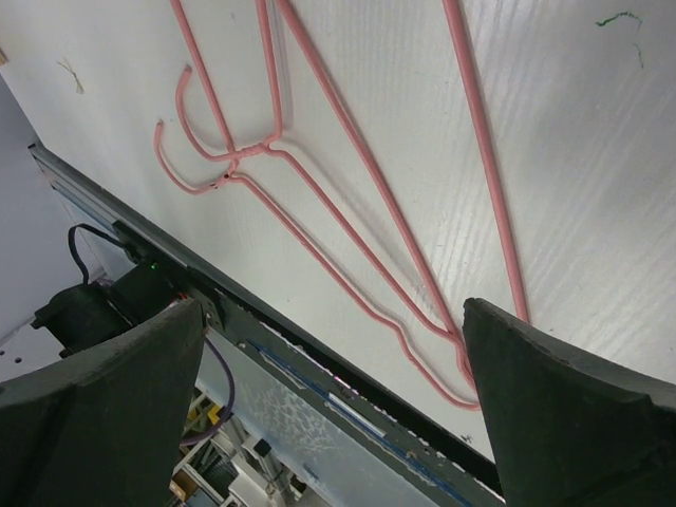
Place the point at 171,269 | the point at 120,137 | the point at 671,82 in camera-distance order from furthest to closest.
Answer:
the point at 171,269, the point at 120,137, the point at 671,82

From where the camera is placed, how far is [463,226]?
0.210m

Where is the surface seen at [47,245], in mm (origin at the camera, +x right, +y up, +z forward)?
(-494, 14, 769)

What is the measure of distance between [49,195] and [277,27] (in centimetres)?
68.2

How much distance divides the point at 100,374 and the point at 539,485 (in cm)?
9.1

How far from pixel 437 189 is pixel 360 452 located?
16.12 inches

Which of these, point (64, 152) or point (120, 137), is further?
point (64, 152)

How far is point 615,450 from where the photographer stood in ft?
0.225

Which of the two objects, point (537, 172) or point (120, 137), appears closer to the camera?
point (537, 172)

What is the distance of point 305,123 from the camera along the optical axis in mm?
236

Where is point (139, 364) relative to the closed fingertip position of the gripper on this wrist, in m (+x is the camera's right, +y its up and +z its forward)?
(-0.042, -0.007, -0.049)

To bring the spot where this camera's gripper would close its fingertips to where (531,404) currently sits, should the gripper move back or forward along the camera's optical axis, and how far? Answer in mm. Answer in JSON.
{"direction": "back", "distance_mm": 52}

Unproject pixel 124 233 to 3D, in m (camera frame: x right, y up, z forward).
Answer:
(-0.269, 0.025, 0.571)

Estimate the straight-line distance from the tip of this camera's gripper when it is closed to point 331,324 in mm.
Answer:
224

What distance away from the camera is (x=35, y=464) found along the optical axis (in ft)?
0.217

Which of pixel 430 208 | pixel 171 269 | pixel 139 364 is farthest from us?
pixel 171 269

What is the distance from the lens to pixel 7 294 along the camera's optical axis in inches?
29.61

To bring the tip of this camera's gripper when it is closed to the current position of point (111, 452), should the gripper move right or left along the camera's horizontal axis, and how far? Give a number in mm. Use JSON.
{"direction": "left", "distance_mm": 42}

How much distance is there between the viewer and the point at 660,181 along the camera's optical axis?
0.472ft

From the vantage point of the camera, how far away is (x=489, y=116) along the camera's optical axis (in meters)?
0.169

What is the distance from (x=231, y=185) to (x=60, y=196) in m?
0.534

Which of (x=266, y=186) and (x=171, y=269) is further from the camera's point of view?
(x=171, y=269)

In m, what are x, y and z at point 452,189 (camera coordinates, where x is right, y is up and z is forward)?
(0.050, 0.028, 0.201)

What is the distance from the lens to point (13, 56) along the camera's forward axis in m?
0.457

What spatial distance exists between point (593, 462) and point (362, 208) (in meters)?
0.187

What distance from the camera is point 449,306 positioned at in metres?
0.254

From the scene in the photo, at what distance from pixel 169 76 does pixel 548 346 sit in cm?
28.2
